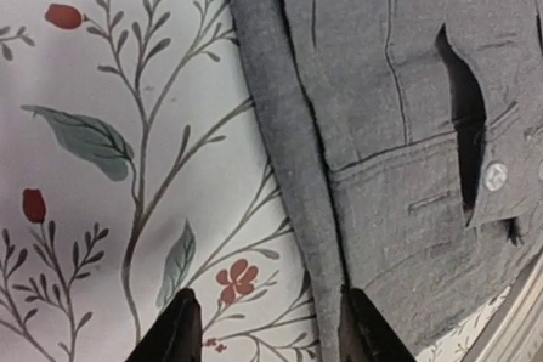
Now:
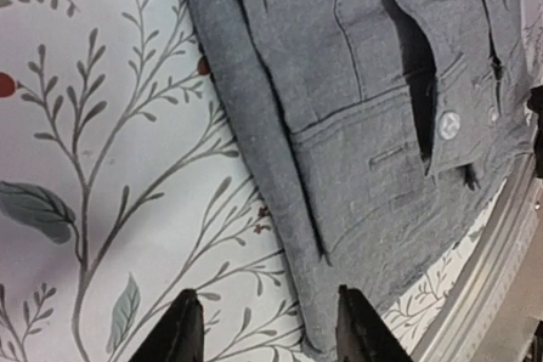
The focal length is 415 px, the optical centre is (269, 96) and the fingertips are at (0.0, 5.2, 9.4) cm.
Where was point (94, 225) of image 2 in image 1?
[152, 164]
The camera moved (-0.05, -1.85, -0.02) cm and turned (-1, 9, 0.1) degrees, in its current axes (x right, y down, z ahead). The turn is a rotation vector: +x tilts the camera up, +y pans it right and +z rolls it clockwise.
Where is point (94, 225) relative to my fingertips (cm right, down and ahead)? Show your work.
In image 1: (152, 164)
Lens distortion: too large to triangulate
Depth by eye: about 10.2 cm
Right of the camera: about -4.8 cm
Down from the camera: about 3.5 cm
From the fingertips = (right, down, depth) - fingertips = (-4.8, 3.5, 10.2) - (0.0, 5.2, 9.4) = (-4.8, -1.7, 0.8) cm
Between the fingers? maybe
